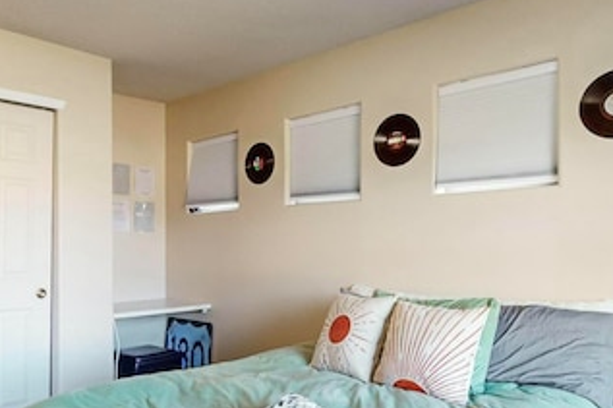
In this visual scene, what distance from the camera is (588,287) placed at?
2665mm

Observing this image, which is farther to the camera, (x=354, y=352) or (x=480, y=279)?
(x=480, y=279)

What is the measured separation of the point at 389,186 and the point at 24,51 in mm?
2230

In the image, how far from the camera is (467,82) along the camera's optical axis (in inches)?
121

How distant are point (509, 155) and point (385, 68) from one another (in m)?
0.84

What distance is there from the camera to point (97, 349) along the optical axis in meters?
3.23

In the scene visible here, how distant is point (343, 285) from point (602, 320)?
137 centimetres

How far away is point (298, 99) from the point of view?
146 inches

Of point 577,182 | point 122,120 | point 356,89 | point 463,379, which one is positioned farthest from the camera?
point 122,120

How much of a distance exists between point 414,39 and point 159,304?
242 cm

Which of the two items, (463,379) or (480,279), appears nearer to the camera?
(463,379)

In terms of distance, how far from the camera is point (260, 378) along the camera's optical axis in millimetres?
2214

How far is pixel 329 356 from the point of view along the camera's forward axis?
2484mm

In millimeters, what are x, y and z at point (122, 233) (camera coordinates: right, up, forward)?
(-1471, -231, 4187)

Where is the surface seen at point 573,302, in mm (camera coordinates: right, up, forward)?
(1081, -427, 2553)

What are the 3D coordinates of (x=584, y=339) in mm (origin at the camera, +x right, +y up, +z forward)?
(1023, -526, 2309)

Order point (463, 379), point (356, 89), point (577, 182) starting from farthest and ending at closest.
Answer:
point (356, 89), point (577, 182), point (463, 379)

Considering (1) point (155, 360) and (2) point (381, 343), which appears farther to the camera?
(1) point (155, 360)

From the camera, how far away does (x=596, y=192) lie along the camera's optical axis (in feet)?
8.78

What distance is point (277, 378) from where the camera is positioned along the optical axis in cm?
225

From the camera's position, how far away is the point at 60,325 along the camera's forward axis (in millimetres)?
3034

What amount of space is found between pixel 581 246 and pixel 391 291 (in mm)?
905

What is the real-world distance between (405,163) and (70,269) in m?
2.04
